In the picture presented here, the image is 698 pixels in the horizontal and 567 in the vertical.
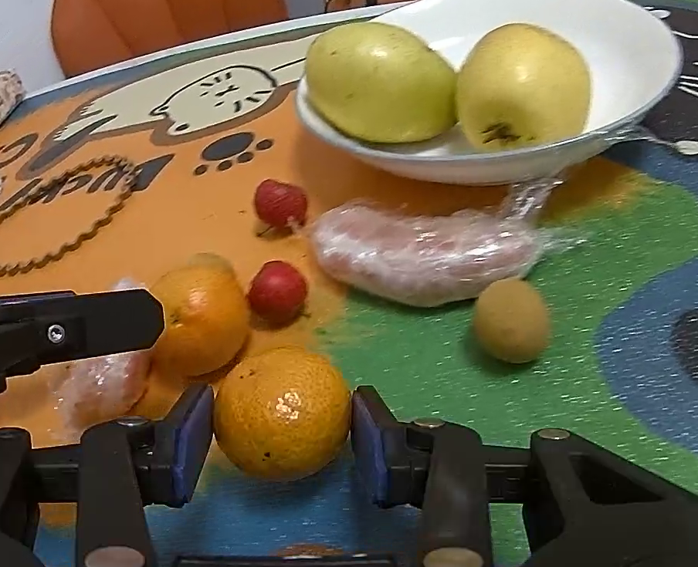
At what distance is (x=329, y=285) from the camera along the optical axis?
247 millimetres

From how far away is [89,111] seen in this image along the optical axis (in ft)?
1.74

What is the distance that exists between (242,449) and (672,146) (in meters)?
0.24

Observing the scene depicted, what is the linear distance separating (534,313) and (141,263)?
0.21m

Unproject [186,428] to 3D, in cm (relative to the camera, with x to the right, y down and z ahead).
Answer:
(-3.1, 2.9, 10.8)

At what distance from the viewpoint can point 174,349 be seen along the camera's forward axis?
20.6 centimetres

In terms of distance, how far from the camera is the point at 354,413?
12.9 centimetres

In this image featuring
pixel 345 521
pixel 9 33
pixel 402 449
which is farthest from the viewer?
pixel 9 33

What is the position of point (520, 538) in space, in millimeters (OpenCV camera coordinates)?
(47, 67, 138)

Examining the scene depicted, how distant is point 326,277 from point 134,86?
0.41 meters

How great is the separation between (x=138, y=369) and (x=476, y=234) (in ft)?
0.47

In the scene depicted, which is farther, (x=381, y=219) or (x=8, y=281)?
(x=8, y=281)

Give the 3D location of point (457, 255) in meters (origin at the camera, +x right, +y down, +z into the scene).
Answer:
(0.039, -0.010, 0.206)

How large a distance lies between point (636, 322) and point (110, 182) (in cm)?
35.1

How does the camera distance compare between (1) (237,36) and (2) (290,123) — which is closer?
(2) (290,123)

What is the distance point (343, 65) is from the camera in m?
0.26

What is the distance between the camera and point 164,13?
1049 mm

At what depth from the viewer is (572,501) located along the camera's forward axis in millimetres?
72

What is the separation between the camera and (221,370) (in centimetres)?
22.5

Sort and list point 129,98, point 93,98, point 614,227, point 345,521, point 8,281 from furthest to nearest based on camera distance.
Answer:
1. point 93,98
2. point 129,98
3. point 8,281
4. point 614,227
5. point 345,521

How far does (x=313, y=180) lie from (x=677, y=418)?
219 millimetres

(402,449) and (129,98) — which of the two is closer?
(402,449)

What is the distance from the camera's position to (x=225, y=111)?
411 millimetres
